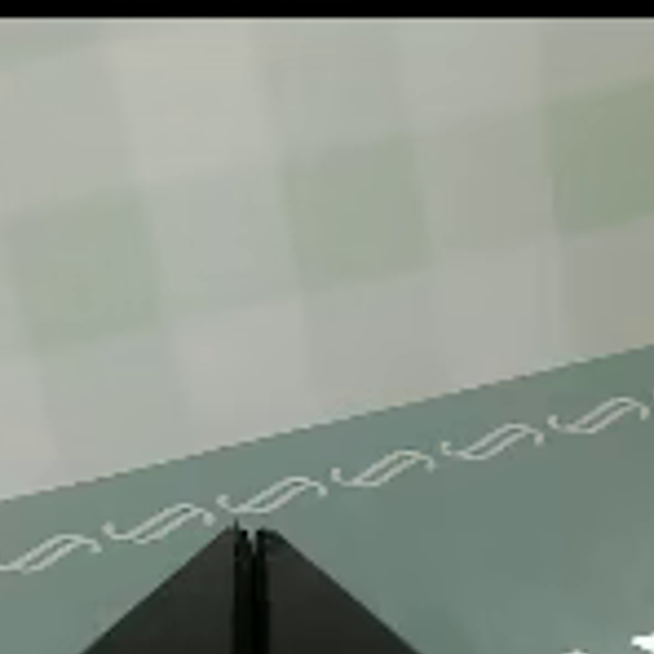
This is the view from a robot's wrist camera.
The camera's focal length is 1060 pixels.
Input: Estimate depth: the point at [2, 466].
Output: 30.2 centimetres
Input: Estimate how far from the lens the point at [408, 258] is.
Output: 31.8 centimetres
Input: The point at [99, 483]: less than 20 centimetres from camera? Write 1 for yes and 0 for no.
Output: 0
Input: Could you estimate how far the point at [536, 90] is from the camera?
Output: 31.7 centimetres
